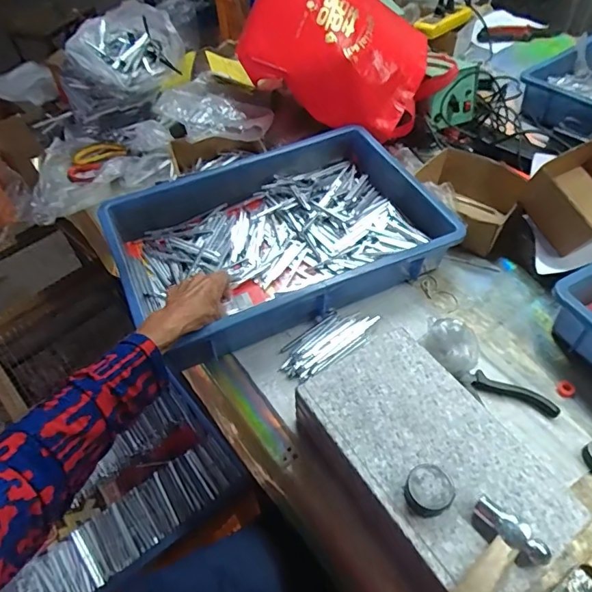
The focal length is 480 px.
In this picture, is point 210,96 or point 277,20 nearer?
point 277,20

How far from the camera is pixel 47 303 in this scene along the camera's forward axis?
3.434 ft

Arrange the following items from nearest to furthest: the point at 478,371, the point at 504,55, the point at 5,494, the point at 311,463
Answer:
the point at 5,494 < the point at 311,463 < the point at 478,371 < the point at 504,55

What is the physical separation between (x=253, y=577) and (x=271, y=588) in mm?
21

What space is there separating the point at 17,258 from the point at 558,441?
194.4 centimetres

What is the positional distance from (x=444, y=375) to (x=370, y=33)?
1.867 ft

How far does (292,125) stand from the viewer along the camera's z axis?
896 mm

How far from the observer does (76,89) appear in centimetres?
105.6

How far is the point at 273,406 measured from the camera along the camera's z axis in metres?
0.561

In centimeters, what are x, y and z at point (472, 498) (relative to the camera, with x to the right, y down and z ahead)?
(15.3, 17.5, 41.1)

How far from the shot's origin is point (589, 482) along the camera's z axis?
48.7cm

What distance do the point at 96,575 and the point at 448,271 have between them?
0.653 m

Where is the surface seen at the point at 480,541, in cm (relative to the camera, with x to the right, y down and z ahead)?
(15.0, 20.1, 38.9)

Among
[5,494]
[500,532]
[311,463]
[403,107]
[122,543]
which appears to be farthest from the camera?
[403,107]

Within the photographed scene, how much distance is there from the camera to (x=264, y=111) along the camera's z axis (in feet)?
2.800

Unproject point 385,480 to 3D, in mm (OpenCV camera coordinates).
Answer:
(80, 166, 426)

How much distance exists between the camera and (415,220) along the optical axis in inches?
28.68

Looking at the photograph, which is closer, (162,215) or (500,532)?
(500,532)

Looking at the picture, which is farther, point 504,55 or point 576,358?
point 504,55

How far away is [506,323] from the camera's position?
620mm

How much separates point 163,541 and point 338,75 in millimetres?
756

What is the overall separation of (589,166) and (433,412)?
0.468 meters

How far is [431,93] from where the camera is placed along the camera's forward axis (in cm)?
83.4
